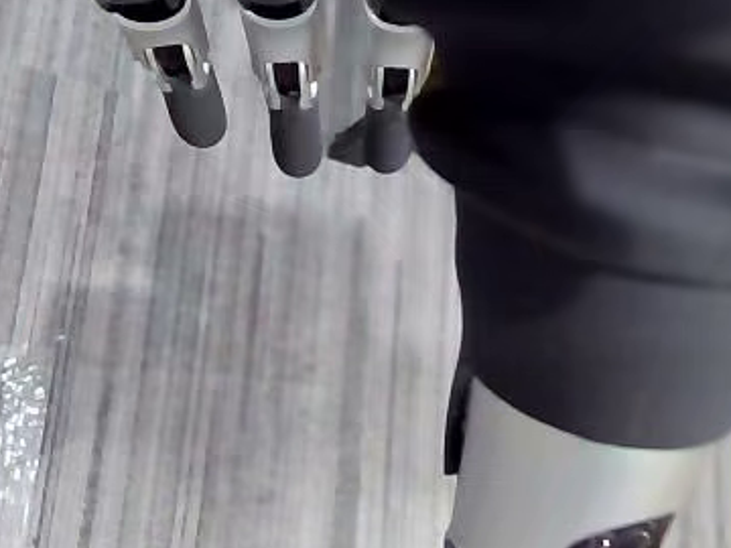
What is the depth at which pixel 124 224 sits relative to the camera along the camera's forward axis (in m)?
0.626

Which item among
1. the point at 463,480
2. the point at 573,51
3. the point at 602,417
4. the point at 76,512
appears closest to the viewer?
the point at 573,51

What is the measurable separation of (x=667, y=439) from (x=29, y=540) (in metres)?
0.616

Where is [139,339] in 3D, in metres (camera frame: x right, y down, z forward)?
(-0.217, 0.063, 0.617)

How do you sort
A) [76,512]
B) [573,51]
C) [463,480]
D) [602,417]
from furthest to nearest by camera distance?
[76,512]
[463,480]
[602,417]
[573,51]

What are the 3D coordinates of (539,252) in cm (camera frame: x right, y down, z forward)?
(2.1, -0.3, 7.3)

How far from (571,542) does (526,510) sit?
0.033 feet

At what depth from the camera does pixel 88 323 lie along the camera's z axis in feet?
1.974

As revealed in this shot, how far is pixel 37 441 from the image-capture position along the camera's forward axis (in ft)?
1.894

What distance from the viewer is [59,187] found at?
0.607 m

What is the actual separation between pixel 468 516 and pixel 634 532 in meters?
0.029

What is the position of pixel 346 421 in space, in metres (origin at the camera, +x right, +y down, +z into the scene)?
(-0.021, 0.166, 0.708)

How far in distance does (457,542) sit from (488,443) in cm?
3.2

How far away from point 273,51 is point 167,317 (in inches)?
20.54

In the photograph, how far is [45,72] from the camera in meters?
0.616

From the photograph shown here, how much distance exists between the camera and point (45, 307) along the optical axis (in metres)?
0.590

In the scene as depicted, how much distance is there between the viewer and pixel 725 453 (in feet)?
3.611

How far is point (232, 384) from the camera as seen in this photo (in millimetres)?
653

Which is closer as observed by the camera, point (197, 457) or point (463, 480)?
point (463, 480)

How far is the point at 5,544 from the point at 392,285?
445 millimetres

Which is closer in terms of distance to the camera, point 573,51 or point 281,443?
point 573,51

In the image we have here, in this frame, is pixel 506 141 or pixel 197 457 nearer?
pixel 506 141

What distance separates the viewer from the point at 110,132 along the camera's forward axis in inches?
24.89
